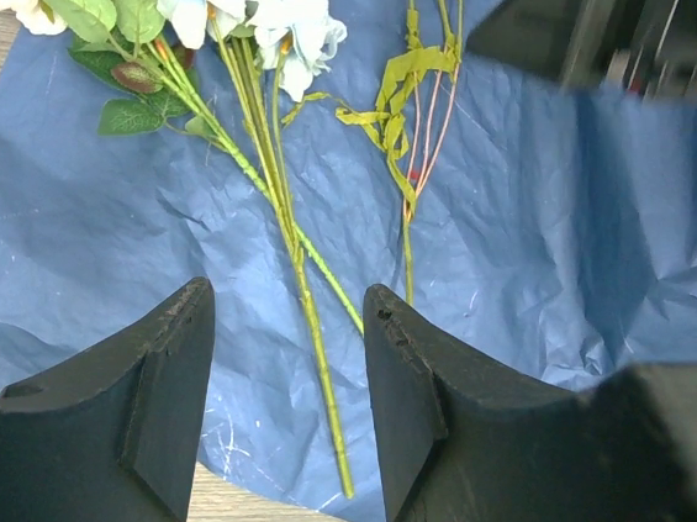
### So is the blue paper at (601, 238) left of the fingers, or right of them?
The blue paper at (601, 238)? right.

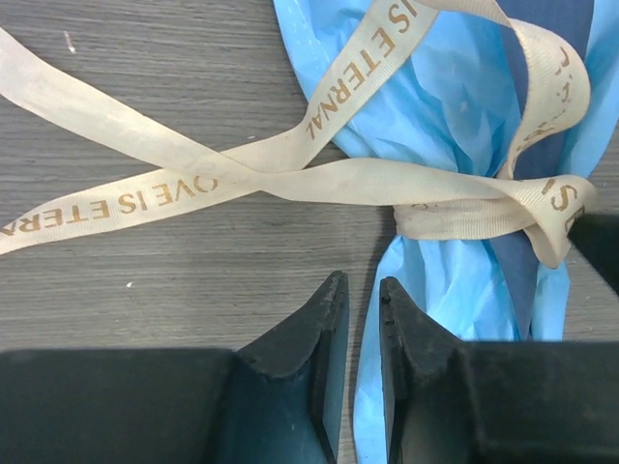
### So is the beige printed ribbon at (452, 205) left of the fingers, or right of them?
The beige printed ribbon at (452, 205)? right.

